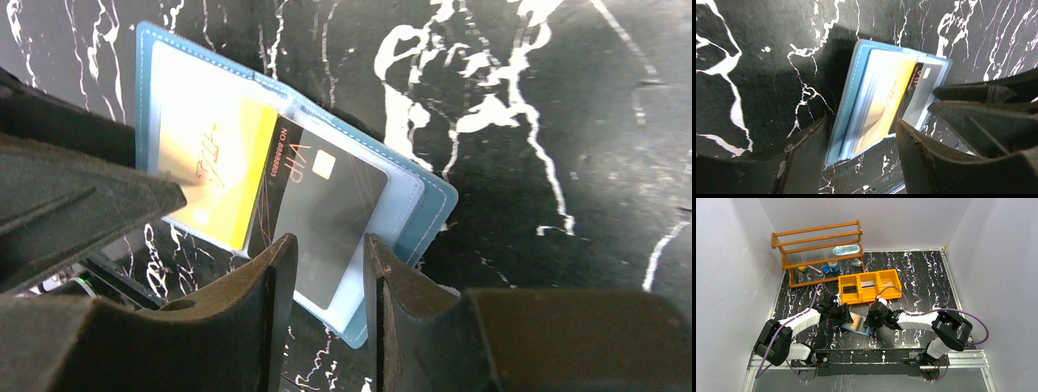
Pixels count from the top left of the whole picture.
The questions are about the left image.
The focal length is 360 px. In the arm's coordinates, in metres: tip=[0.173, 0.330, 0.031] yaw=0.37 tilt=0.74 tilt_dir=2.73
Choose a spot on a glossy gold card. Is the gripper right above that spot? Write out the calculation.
Glossy gold card: at (220, 163)
Where the gripper would land: (338, 233)
Error right in the picture ≈ -0.060 m
Error up in the picture ≈ 0.025 m
Picture right, in the arm's axes = (cos(yaw), sin(yaw)) = (cos(0.37), sin(0.37)) = (0.932, 0.362)
Picture up, in the arm's axes = (-sin(yaw), cos(yaw)) = (-0.362, 0.932)
Move = error right · picture right + error up · picture up = -0.060 · (0.932, 0.362) + 0.025 · (-0.362, 0.932) = (-0.065, 0.002) m
Target = tip + move = (0.173, 0.330) + (-0.065, 0.002) = (0.108, 0.332) m
Distance to move = √((-0.065)² + 0.002²) = 0.065 m
Lined up (within 0.02 m)? 0.065 ≥ 0.02, so no
